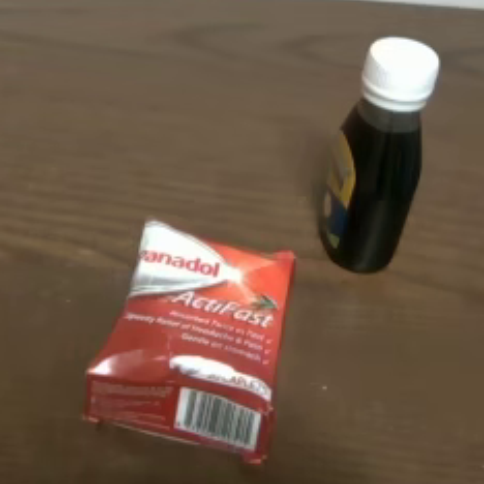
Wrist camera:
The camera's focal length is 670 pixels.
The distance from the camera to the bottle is 29.0 centimeters.
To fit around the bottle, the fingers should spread 3.7 centimeters.
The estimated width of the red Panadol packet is 6.0 centimeters.
